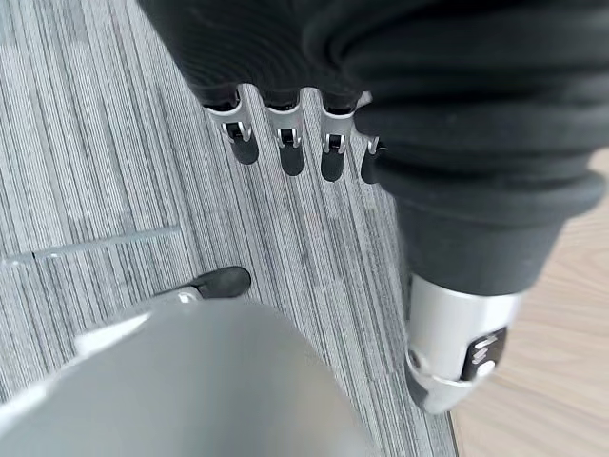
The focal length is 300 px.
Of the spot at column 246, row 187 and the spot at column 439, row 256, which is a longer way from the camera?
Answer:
the spot at column 246, row 187
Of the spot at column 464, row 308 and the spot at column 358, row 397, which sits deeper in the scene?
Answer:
the spot at column 358, row 397
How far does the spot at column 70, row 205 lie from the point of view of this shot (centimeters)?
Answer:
approximately 51.9 cm
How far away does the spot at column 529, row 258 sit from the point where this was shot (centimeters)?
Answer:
approximately 5.4 cm
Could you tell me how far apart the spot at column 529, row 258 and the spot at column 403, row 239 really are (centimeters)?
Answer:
approximately 2.2 cm
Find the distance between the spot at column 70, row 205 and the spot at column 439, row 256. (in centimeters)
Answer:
approximately 64.1 cm
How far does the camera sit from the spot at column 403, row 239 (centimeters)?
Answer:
approximately 6.4 cm
